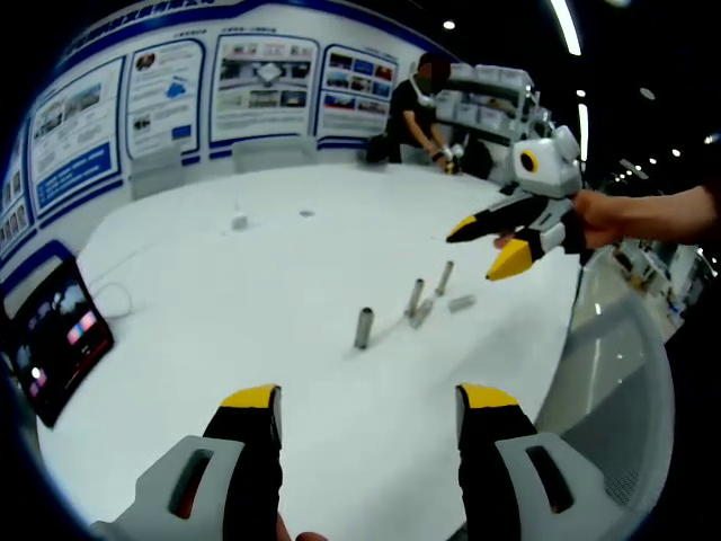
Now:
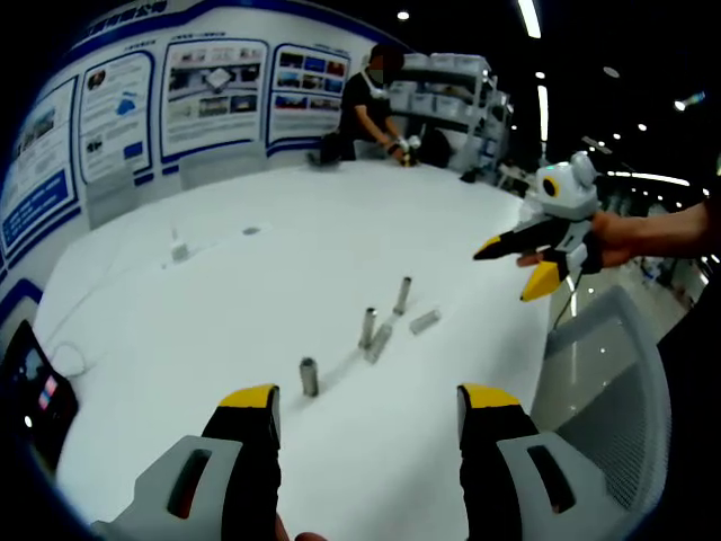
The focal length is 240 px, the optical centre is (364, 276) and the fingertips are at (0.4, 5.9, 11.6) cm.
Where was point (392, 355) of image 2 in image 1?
[432, 325]
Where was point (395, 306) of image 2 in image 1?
[437, 287]
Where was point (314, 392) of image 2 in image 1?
[364, 346]
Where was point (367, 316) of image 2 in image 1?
[416, 286]
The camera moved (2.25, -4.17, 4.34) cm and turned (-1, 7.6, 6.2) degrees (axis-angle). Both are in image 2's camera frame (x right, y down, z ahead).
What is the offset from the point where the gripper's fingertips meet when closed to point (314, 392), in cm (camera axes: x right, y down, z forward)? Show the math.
In image 1: (364, 346)
Lens distortion: too large to triangulate
Depth: about 21.5 cm
Right of the camera: about -5.0 cm
Down from the camera: about 11.6 cm
From the fingertips = (right, down, depth) - fingertips = (-5.0, 11.6, 21.5) - (0.4, 5.9, 11.6) = (-5.4, 5.7, 9.9) cm
Between the fingers? no
